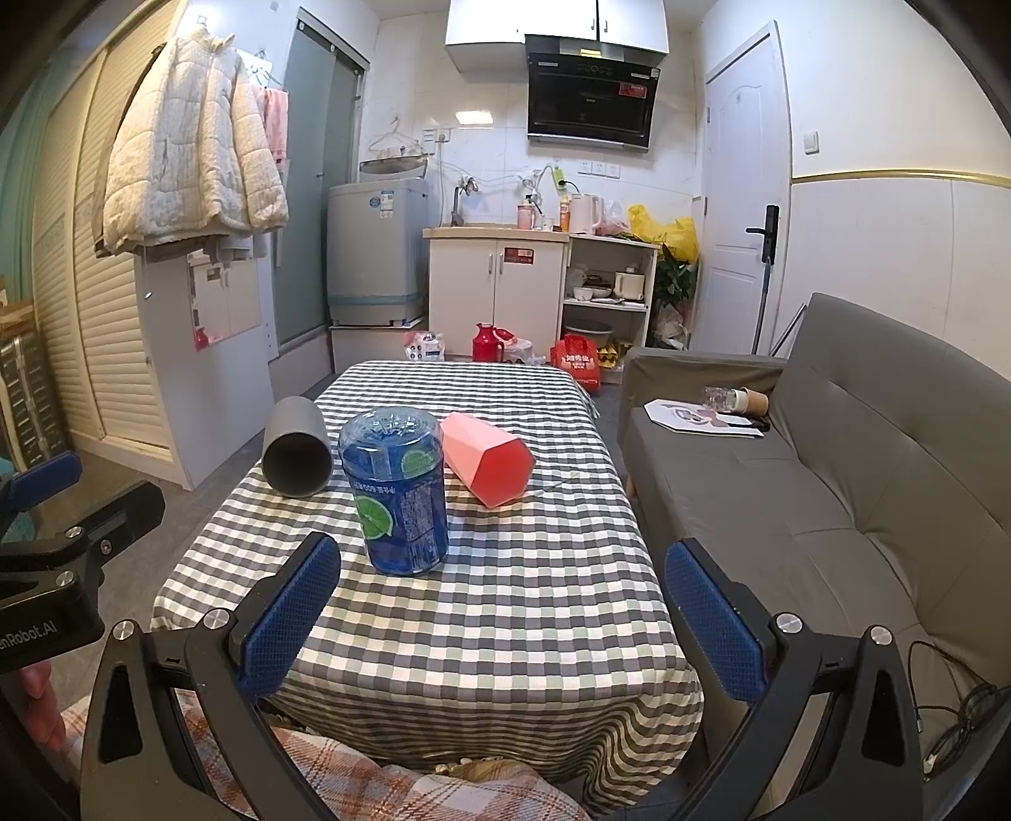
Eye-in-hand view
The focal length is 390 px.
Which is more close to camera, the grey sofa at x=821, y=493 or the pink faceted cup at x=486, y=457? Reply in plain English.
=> Of the two, the grey sofa at x=821, y=493 and the pink faceted cup at x=486, y=457, the one nearest the camera is the pink faceted cup.
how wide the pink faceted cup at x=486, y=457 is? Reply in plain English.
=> For the pink faceted cup at x=486, y=457, the width is 0.058 metres.
